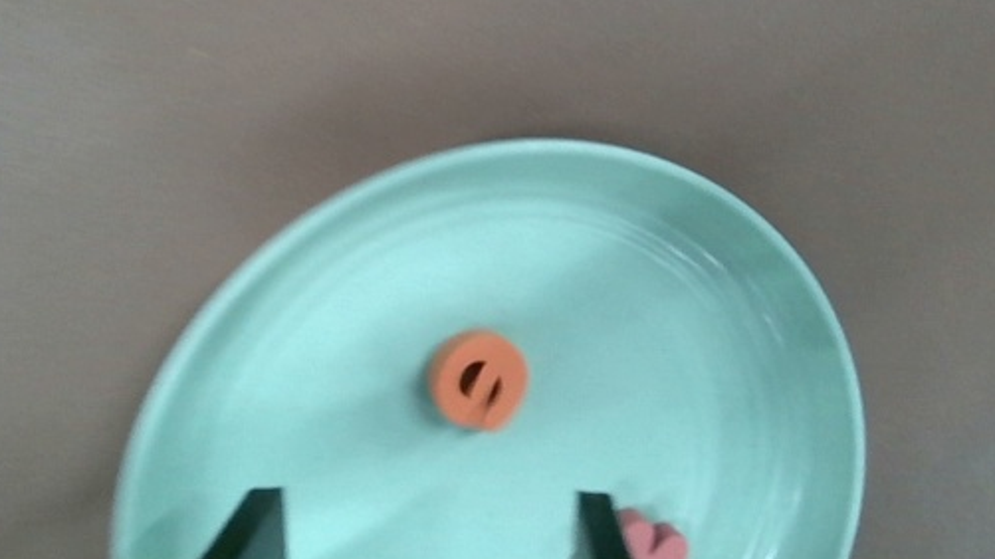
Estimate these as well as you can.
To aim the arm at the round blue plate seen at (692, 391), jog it 72 millimeters to the right and 12 millimeters up.
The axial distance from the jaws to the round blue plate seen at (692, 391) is 60 millimeters.
